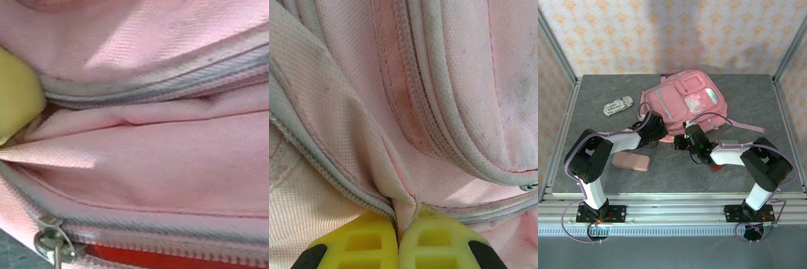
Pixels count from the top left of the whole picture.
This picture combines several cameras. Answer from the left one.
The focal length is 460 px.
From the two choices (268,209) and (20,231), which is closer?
(268,209)

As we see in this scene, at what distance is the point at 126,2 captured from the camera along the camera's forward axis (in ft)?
0.425

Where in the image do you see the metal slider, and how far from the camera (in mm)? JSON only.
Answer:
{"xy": [55, 242], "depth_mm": 121}

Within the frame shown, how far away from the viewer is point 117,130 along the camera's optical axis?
129 millimetres

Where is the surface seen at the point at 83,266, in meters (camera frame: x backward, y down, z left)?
(-0.124, 0.036, 0.014)

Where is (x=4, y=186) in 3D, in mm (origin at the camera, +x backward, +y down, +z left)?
(-135, 16, 39)

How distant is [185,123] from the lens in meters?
0.122

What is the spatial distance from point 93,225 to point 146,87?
0.039 meters

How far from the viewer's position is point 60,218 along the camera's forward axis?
0.123m

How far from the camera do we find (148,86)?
0.414 ft

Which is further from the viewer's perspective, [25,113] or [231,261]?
[25,113]

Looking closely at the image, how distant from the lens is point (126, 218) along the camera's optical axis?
0.116 metres

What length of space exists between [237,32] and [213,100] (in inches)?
0.70

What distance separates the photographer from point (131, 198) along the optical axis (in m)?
0.123

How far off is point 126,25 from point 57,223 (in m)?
0.058

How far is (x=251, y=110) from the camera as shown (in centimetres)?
11.8
